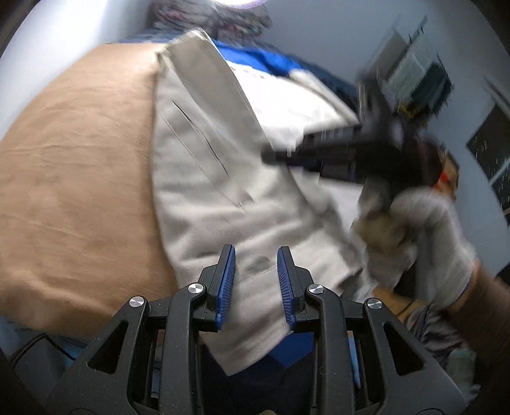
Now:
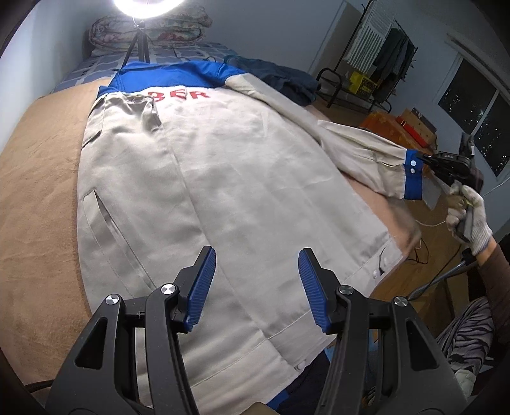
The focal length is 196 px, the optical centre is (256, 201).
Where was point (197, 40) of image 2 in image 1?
[255, 37]
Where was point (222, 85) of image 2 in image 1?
[285, 75]
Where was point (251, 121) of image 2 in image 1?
[310, 107]
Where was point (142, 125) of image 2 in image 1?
[225, 80]
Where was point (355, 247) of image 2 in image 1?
hidden
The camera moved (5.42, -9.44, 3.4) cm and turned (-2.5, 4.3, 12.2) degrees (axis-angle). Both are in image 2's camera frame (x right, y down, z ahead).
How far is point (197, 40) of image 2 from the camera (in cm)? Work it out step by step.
Match in image 1: (255, 37)
Lens distortion: too large to triangulate
Depth: about 81.4 cm
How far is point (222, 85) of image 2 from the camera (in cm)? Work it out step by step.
Match in image 1: (285, 75)
Lens distortion: too large to triangulate
Depth: about 43.7 cm
